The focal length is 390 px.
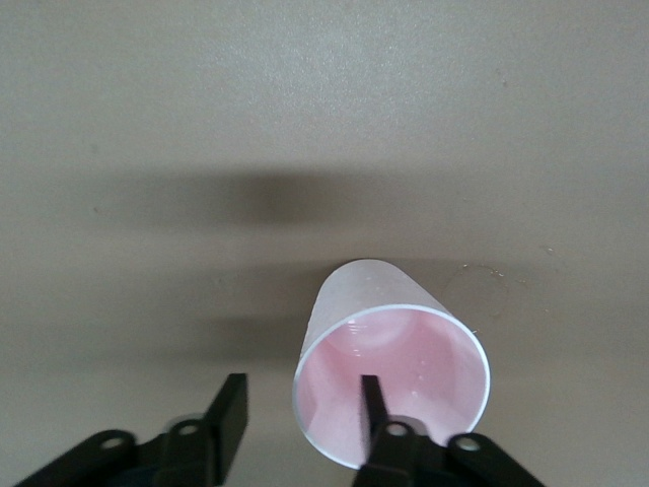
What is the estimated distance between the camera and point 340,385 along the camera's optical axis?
19.4cm

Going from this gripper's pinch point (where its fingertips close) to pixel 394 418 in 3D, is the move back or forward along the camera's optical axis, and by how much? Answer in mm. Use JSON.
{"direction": "back", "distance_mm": 39}

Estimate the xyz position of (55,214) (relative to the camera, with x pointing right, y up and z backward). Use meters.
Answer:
(-0.142, 0.017, -0.203)

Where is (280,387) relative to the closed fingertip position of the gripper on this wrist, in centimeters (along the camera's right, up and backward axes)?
(-1.9, -2.3, -7.6)

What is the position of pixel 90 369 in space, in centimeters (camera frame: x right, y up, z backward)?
(-14.0, -7.2, -23.1)

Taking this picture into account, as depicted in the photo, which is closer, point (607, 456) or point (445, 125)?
point (445, 125)

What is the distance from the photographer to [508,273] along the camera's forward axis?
227 millimetres

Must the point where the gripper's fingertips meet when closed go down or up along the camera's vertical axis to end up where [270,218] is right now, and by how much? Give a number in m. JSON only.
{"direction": "up", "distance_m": 0.078}

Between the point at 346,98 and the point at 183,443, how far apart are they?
0.162 meters

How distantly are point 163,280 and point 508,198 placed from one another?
195mm

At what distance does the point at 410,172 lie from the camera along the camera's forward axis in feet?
0.680

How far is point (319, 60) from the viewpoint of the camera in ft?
0.620

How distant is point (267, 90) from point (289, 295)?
10.9cm

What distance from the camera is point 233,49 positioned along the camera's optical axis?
0.608ft

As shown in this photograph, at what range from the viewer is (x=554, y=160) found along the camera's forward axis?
0.686ft

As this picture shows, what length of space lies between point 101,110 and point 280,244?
0.359ft

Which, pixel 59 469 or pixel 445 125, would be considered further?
pixel 445 125

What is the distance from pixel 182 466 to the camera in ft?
0.302

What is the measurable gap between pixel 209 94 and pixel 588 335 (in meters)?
0.260

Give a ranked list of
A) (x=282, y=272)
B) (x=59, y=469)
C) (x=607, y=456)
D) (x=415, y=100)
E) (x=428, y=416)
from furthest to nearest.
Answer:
(x=607, y=456), (x=282, y=272), (x=415, y=100), (x=428, y=416), (x=59, y=469)

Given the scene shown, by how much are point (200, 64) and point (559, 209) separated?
0.667ft

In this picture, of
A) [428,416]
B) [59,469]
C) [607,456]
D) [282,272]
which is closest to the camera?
[59,469]

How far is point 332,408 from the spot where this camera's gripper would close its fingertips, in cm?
1.7

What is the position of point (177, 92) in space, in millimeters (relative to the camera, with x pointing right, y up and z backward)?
(-73, 75, -190)

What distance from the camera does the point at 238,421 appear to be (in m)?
0.150

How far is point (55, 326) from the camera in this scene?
0.727 ft

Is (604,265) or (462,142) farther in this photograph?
(604,265)
